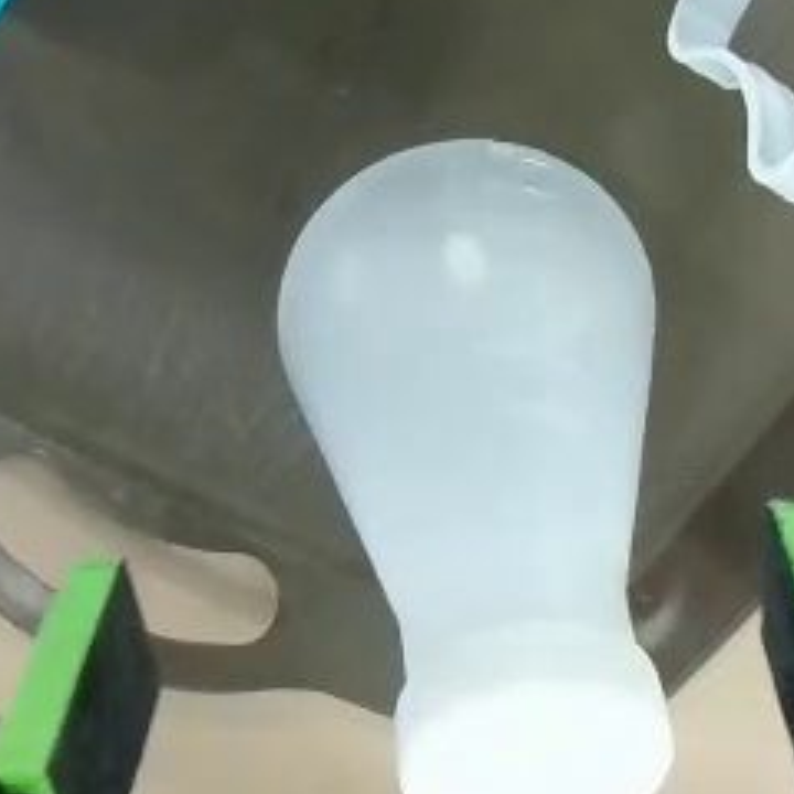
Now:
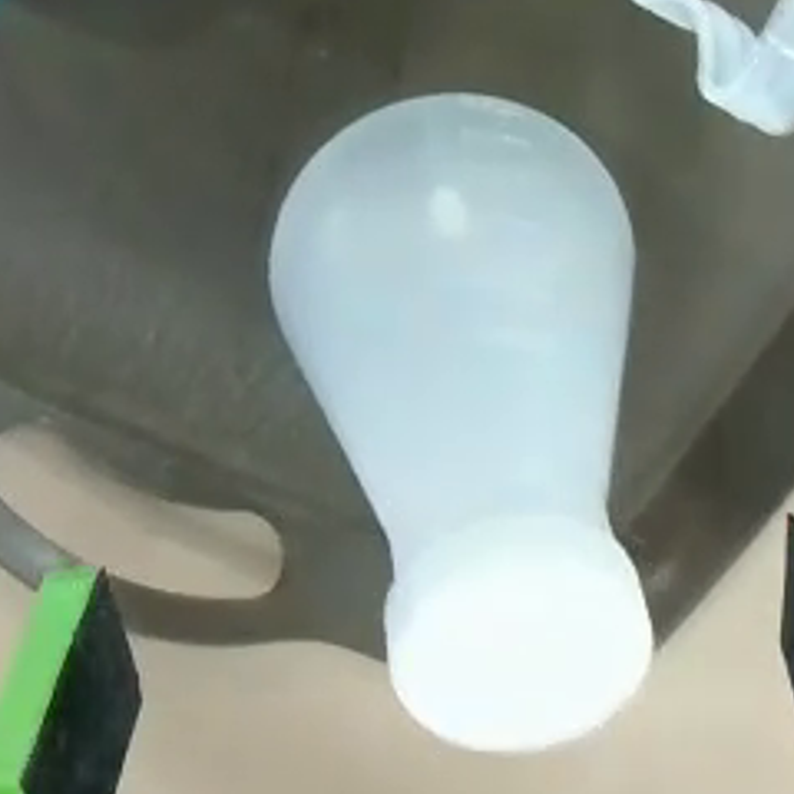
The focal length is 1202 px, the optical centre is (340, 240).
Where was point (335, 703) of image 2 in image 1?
[326, 746]
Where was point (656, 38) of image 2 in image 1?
[690, 90]
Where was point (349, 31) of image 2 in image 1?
[368, 68]
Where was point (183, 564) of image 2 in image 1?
[174, 600]
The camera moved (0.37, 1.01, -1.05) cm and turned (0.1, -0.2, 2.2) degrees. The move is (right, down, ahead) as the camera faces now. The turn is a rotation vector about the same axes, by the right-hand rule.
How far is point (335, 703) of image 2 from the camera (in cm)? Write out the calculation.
Same point in image 1: (326, 746)
Lens distortion: too large to triangulate
Depth by eye ≈ 36.2 cm
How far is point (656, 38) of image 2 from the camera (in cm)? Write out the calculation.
Same point in image 1: (690, 90)
Lens distortion: too large to triangulate
Depth by eye ≈ 26.5 cm
